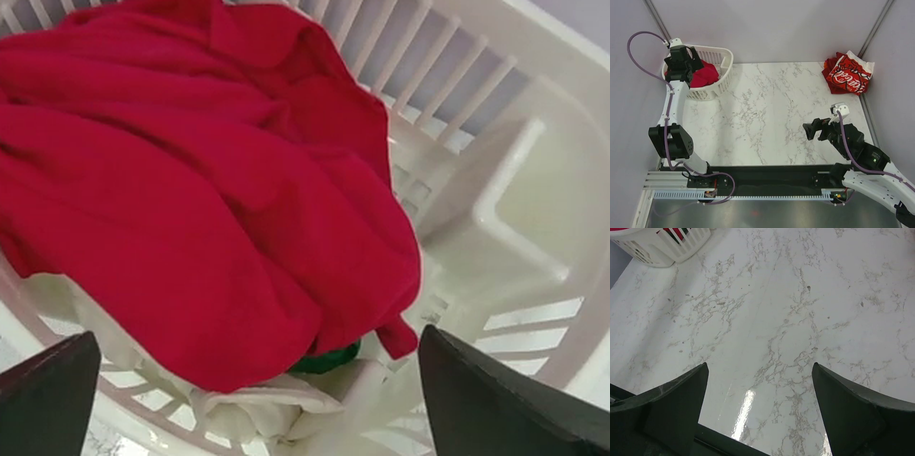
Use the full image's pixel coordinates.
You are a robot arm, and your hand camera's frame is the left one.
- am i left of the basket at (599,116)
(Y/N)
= Y
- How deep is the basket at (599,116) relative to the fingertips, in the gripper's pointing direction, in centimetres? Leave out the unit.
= 21.1
